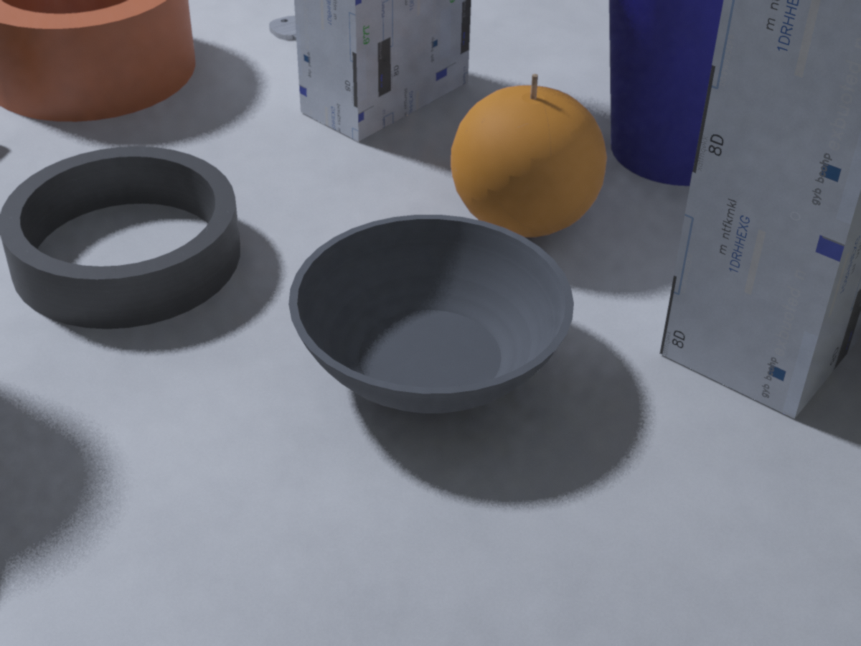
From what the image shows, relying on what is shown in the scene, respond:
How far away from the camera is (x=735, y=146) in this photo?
39.4cm

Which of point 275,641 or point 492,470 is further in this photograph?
point 492,470

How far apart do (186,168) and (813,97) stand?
0.854ft

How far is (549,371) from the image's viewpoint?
0.454 metres

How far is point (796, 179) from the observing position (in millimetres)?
386

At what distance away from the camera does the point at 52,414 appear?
0.433 meters

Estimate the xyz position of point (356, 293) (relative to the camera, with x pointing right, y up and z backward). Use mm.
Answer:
(-28, 11, -467)

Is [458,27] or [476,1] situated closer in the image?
[458,27]

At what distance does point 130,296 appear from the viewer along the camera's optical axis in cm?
46.0

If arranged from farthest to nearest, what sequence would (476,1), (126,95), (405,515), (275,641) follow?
(476,1), (126,95), (405,515), (275,641)

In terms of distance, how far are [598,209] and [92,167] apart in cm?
21.6

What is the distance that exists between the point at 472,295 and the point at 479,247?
0.060 ft

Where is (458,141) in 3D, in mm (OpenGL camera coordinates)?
(11, 73, -497)

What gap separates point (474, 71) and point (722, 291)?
0.805 feet

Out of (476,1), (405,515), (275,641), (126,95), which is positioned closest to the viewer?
(275,641)

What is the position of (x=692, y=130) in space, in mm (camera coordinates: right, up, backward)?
(112, 83, -528)

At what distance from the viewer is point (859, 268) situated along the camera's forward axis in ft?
1.373

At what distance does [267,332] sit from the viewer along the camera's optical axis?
46.9 cm

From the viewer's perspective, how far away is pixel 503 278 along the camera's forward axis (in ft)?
1.537

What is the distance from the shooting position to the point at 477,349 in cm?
45.7

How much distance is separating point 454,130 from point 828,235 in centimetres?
23.4

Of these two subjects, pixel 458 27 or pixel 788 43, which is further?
pixel 458 27

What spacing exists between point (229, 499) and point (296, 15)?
0.252 meters
